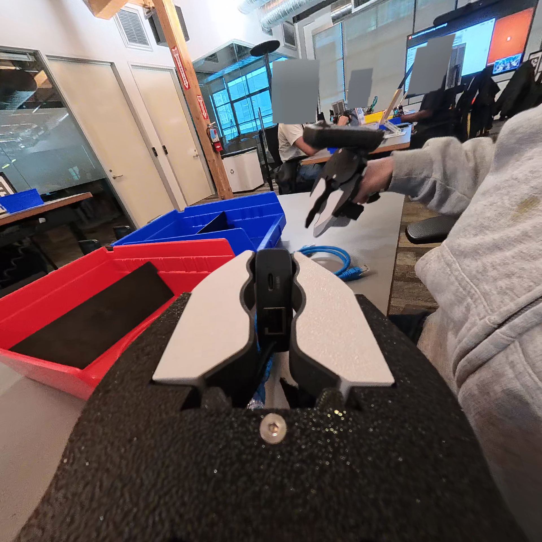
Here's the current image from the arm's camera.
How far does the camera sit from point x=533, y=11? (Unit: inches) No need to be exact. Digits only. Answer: 132
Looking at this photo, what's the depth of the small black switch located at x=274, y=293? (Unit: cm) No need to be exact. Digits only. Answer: 11
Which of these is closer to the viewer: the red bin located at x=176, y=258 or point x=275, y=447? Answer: point x=275, y=447
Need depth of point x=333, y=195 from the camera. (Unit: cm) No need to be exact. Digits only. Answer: 38
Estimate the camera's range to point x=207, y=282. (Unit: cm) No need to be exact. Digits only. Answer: 10
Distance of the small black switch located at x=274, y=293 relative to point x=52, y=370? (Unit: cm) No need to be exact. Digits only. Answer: 18
